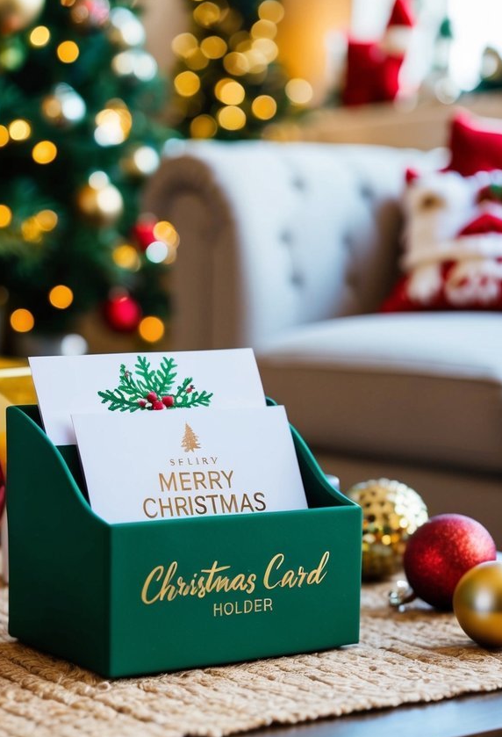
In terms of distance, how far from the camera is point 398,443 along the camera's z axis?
5.54ft

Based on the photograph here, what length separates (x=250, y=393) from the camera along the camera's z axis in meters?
0.74

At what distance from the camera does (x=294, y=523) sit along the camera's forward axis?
68 cm

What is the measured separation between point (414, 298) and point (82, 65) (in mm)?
1572

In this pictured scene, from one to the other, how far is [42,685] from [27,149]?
2.64 m

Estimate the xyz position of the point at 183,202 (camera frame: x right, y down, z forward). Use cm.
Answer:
(-12, -31, 211)

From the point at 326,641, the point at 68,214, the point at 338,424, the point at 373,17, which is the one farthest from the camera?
the point at 373,17

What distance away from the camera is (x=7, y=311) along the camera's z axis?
10.6ft

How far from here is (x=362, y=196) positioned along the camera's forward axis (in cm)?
225

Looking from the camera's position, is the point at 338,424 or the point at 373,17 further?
the point at 373,17

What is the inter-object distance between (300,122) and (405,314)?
207 centimetres

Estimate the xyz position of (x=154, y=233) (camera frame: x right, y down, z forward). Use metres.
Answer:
(-0.29, -0.40, 3.40)

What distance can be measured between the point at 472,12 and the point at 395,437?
7.86ft

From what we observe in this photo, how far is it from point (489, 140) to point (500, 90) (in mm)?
1081

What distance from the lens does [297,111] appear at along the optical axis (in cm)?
401

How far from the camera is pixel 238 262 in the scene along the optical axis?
201 centimetres

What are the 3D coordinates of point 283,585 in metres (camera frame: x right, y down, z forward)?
(0.02, 0.13, 0.68)

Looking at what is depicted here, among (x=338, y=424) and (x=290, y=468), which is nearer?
(x=290, y=468)

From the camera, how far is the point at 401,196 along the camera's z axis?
7.52 feet

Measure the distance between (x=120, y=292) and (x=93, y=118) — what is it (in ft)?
1.67

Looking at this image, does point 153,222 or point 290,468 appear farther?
point 153,222

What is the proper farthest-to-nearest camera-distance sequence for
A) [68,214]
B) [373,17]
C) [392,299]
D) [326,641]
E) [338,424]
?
[373,17]
[68,214]
[392,299]
[338,424]
[326,641]

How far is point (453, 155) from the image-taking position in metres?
2.15
